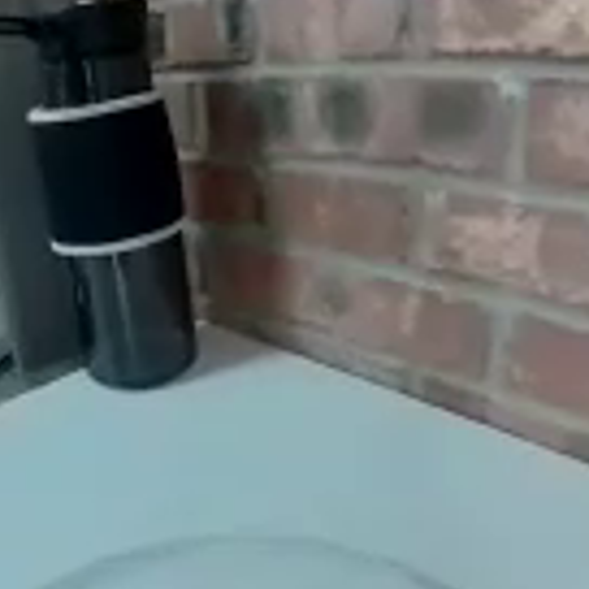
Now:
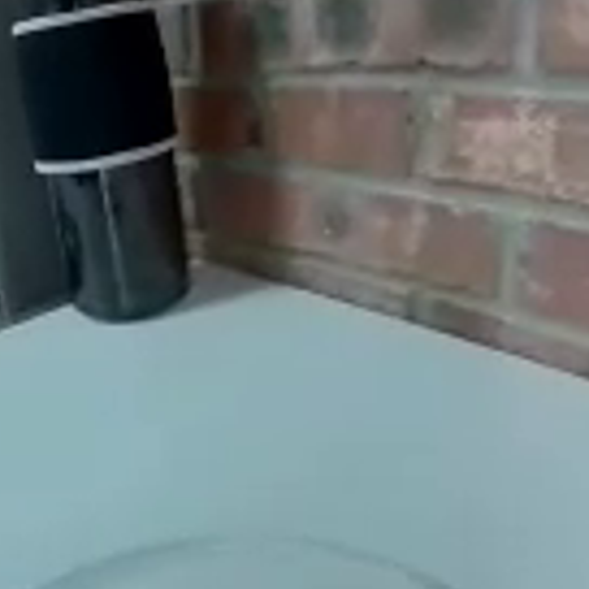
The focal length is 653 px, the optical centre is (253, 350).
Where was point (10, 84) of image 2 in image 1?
[25, 162]
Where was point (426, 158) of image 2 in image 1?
[420, 248]
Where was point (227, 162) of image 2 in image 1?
[231, 233]
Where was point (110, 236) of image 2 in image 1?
[120, 301]
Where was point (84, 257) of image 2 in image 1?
[95, 320]
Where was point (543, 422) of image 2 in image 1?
[523, 501]
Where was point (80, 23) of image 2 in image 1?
[93, 117]
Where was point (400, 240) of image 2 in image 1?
[395, 320]
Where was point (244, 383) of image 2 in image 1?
[250, 458]
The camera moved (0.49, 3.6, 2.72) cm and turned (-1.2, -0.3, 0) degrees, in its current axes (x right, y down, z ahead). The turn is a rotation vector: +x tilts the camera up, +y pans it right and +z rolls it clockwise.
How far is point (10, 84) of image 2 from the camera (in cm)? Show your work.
Same point in image 1: (25, 162)
Lens distortion: too large to triangulate
Estimated depth ≈ 45.5 cm
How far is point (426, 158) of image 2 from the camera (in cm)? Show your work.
Same point in image 1: (420, 248)
Lens distortion: too large to triangulate
Estimated depth ≈ 33.3 cm
